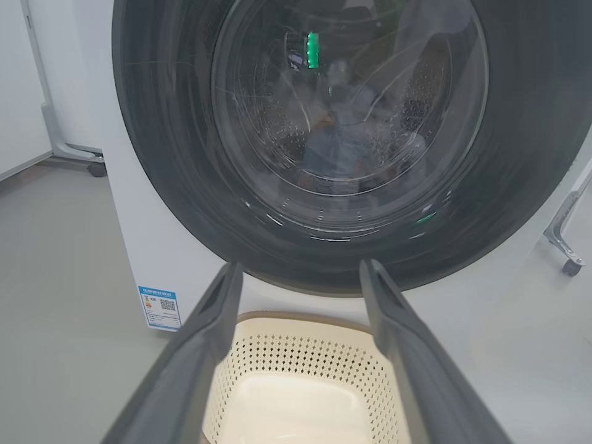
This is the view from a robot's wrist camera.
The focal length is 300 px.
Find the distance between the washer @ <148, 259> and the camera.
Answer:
0.444 meters
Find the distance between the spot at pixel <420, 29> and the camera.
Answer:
0.299 meters
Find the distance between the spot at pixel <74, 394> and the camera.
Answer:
0.366 meters
